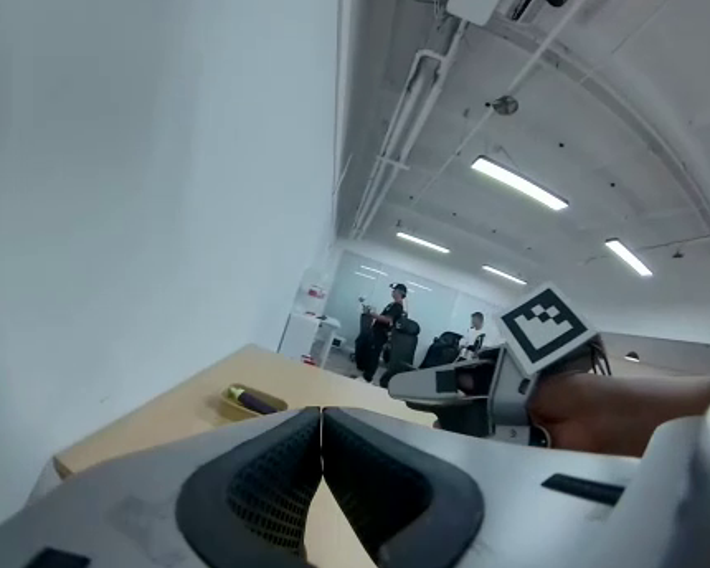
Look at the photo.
Length of the straight line joining the dish near x=250, y=398 and the spot at pixel x=321, y=398?

~31.6 centimetres

Work out how far the spot at pixel x=321, y=398 is from the camera's viewpoint.

~81.6 centimetres

what depth is the spot at pixel x=192, y=255 at

~45.0 centimetres

Has the dish near x=250, y=398 got more than 40 centimetres of space between it and the camera?

yes

Camera-to-spot at pixel x=397, y=228 range?

~486.8 centimetres

Report the depth difference of the spot at pixel x=273, y=114 with respect to the spot at pixel x=208, y=129.

~22.2 centimetres

Need depth of the spot at pixel x=190, y=284 from the camera.

~47.7 centimetres

Work out how far the spot at pixel x=336, y=263 is from the camera's viewpoint.

~474.6 centimetres

